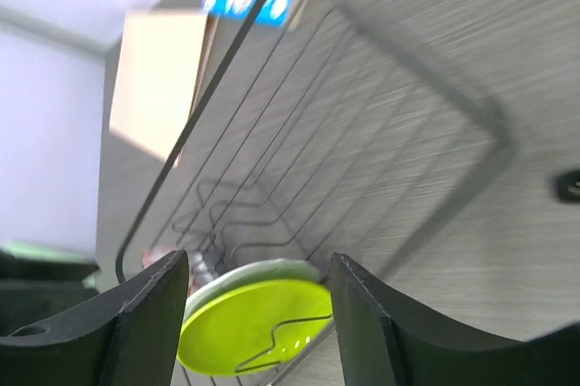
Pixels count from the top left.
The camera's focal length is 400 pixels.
**Without moving the lime-green plate at 229,329, would the gripper need to be moved left to get in line with it?**
yes

**To bring the lime-green plate at 229,329 to the rack at 327,125, is the motion to the right or to the left in the image?**
right

**Regarding the picture, is the rack at 327,125 down or up from the green plate at 259,272?**
up

**vertically in the picture, does the lime-green plate at 229,329 go down or up to reach the rack at 327,125?**
up

